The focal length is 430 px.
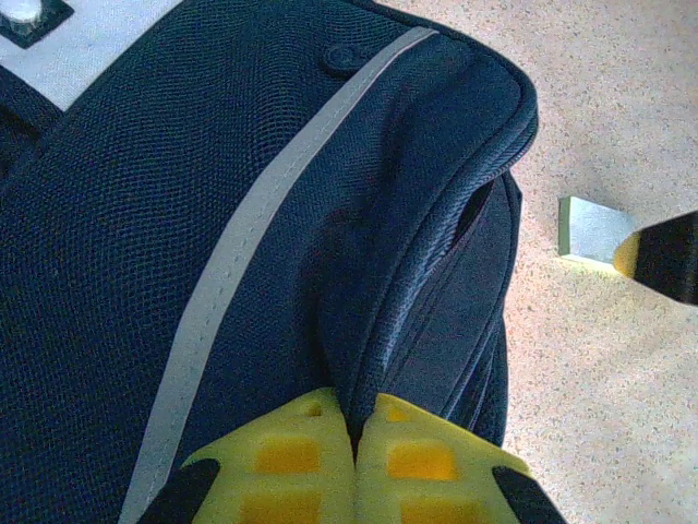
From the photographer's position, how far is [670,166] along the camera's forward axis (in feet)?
1.40

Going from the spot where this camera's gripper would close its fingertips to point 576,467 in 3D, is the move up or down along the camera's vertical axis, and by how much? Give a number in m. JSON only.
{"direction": "down", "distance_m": 0.129}

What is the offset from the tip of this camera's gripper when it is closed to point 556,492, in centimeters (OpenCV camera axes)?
(15.9, 14.4, 23.0)

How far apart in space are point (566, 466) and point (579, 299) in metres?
0.13

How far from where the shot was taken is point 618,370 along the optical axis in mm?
364

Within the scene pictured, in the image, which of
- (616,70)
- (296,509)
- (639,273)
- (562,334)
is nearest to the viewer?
(296,509)

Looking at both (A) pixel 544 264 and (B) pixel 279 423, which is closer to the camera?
(B) pixel 279 423

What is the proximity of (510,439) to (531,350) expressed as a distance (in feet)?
0.23

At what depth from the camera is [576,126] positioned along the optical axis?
0.39 metres

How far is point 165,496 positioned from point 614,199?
1.440 feet

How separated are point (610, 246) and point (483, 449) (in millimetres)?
365

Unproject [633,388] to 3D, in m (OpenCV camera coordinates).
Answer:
(0.248, 0.111, 0.367)

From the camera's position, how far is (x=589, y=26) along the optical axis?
1.345 feet

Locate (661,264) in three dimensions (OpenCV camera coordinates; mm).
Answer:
(205, 2, 276)

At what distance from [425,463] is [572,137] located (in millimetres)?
392

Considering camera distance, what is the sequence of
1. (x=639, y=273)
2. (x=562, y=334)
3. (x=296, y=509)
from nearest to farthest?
1. (x=296, y=509)
2. (x=639, y=273)
3. (x=562, y=334)

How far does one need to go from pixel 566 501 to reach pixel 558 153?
28.5 cm

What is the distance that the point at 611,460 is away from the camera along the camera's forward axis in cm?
34.7

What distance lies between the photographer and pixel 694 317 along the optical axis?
0.41 metres

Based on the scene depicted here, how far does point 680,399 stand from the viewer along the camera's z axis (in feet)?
1.27

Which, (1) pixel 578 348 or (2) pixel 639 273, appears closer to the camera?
(2) pixel 639 273

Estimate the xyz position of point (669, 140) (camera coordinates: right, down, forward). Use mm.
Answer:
(329, -124, 431)

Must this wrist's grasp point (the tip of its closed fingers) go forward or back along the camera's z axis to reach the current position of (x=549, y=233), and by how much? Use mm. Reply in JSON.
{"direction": "forward", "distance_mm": 262}

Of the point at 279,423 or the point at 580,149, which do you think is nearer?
the point at 279,423

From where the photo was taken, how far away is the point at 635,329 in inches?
14.85

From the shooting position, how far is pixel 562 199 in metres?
0.36

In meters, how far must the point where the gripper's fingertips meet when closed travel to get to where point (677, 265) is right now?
0.27
